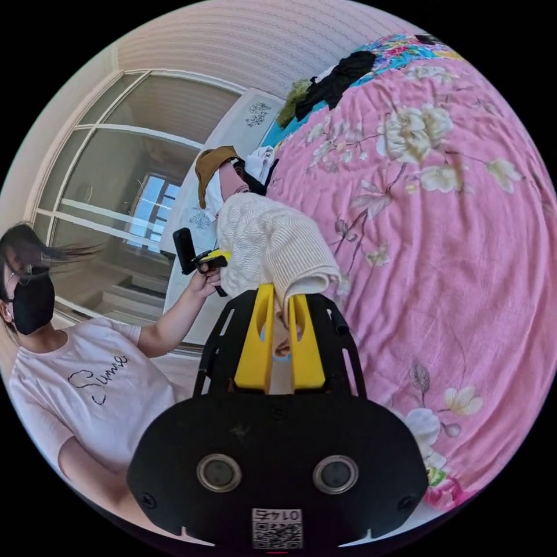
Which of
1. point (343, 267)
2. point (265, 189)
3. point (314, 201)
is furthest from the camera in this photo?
point (265, 189)

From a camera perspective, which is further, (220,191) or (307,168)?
(220,191)

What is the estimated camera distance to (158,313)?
1.883 metres

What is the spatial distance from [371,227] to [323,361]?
0.586 feet

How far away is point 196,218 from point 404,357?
1.223 meters

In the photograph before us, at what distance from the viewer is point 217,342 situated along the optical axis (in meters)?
0.074

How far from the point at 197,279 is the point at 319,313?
0.372 m

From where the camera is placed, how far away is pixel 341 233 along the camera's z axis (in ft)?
0.714

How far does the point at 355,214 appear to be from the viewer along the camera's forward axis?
0.200 metres

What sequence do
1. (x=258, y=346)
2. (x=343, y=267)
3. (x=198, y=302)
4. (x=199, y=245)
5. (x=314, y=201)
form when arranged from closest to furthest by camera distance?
1. (x=258, y=346)
2. (x=343, y=267)
3. (x=314, y=201)
4. (x=198, y=302)
5. (x=199, y=245)

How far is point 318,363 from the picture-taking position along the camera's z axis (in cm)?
6.5

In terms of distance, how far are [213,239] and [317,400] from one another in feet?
3.848

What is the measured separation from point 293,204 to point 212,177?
0.386 m

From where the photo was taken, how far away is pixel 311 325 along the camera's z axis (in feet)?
0.274

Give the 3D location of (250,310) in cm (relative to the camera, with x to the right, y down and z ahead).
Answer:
(-1.7, 1.5, 9.4)

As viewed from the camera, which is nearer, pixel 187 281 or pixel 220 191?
pixel 220 191

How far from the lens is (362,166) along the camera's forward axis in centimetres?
20.6

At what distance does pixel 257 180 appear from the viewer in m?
0.536

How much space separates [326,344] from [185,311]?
0.431 metres

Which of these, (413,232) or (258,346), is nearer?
(258,346)

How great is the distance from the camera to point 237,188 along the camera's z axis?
486 mm

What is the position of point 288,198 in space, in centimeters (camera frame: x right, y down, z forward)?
(2.3, -22.3, 38.4)

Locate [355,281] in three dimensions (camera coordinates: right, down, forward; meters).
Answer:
(0.090, -0.004, 0.181)
